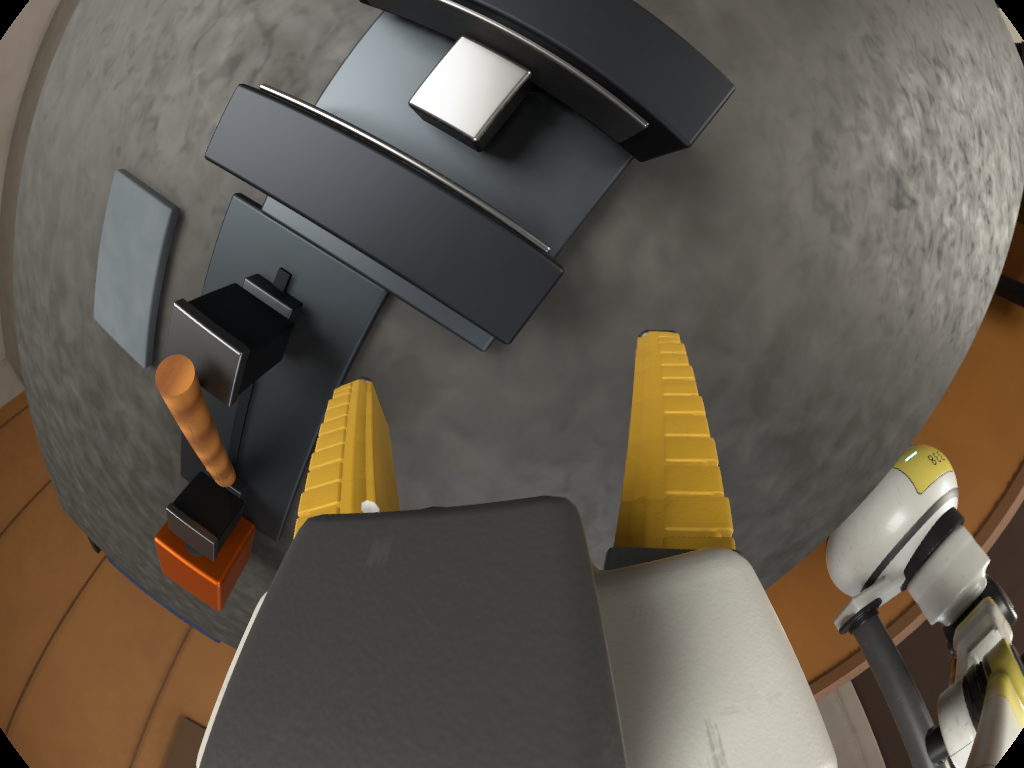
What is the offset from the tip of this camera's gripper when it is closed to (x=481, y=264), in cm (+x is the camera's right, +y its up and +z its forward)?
(-1.1, 5.1, -1.1)

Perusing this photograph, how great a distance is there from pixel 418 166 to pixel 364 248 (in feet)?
0.149

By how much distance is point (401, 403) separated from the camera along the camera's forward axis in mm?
291

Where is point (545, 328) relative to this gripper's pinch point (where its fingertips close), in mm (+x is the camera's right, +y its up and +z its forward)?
(27, 38, 95)

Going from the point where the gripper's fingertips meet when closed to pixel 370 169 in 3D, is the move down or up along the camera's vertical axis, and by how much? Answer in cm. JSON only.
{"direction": "up", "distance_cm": 9.3}

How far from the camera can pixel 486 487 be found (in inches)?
12.98

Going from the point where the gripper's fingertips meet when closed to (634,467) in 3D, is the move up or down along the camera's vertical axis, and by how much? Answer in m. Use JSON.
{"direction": "down", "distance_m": 0.022}

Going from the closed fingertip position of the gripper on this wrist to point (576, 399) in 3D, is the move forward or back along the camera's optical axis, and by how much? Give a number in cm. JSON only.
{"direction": "forward", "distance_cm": 12.1}

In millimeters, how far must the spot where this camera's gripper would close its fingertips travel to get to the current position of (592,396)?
138

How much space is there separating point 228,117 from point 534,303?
0.631ft

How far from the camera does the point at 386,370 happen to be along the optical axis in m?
0.278

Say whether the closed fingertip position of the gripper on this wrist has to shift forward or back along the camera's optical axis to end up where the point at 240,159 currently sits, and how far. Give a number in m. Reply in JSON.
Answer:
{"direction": "back", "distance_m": 0.042}

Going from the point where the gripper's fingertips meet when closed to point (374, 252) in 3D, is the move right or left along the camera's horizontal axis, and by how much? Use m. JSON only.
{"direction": "left", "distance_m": 0.060}

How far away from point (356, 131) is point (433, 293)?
0.090 m

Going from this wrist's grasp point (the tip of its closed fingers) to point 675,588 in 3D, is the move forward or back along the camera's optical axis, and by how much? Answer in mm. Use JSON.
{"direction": "back", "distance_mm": 128}

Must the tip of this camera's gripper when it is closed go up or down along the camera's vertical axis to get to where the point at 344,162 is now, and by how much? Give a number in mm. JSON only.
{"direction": "up", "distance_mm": 98}

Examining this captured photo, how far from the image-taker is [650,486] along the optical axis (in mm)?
74

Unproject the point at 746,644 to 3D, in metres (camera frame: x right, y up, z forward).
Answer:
(0.028, -0.031, 0.031)

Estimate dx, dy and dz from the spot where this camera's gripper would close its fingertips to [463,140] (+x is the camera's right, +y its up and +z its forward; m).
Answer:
(-0.024, 0.135, 0.007)

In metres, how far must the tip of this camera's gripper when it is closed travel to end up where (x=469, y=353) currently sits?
0.109
